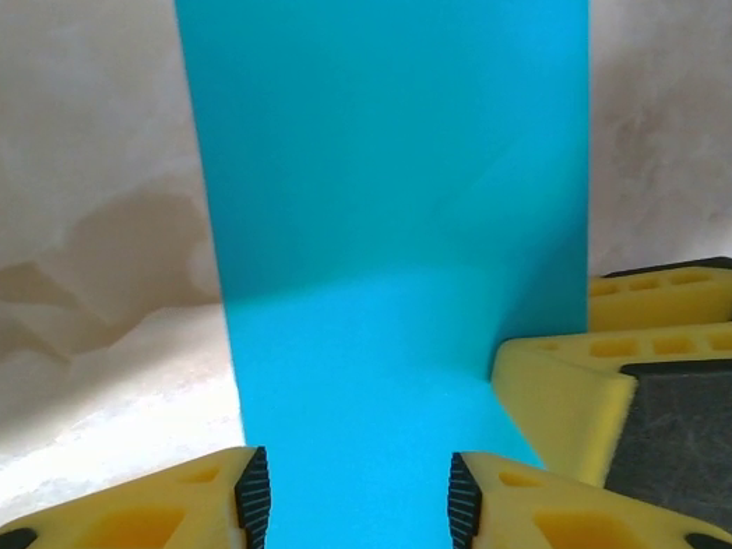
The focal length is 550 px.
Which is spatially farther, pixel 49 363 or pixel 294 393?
pixel 294 393

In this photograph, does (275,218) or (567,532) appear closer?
(567,532)

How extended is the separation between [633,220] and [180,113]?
0.495 feet

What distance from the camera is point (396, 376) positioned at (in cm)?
14.1

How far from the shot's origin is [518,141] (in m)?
0.135

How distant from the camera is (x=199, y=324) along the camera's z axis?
11.5cm

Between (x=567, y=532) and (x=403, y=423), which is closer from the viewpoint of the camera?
(x=567, y=532)

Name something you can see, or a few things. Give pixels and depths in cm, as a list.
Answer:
- paper (380, 215): 12.9 cm

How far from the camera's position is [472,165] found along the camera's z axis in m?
0.133

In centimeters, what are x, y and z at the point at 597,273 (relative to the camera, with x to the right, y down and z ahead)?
(7.6, 0.0, 18.3)

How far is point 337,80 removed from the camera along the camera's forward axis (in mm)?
117

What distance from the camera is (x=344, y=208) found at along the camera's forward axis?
125mm

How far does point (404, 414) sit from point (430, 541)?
4.5cm

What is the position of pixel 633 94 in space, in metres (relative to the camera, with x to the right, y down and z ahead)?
(0.083, -0.056, 0.172)

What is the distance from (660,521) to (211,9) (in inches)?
4.29

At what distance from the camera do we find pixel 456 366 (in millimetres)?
148

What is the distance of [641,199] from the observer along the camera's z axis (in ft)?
0.613

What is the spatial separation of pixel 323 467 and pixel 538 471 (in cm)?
7.1
